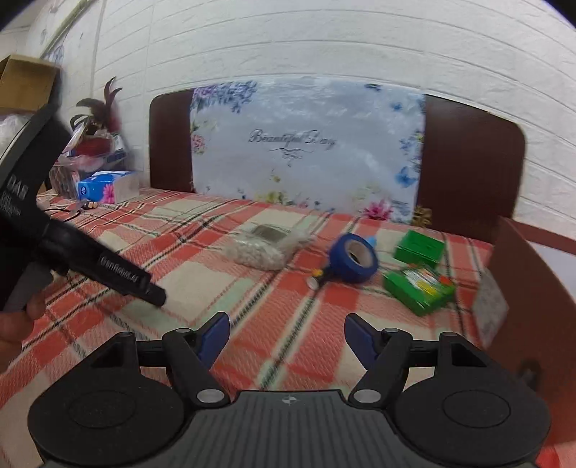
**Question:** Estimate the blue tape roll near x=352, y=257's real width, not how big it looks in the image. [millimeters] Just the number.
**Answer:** 51

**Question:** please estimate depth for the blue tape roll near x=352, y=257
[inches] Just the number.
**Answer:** 10.7

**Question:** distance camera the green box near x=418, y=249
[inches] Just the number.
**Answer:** 12.0

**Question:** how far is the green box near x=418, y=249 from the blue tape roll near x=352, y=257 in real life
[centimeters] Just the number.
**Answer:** 10.0

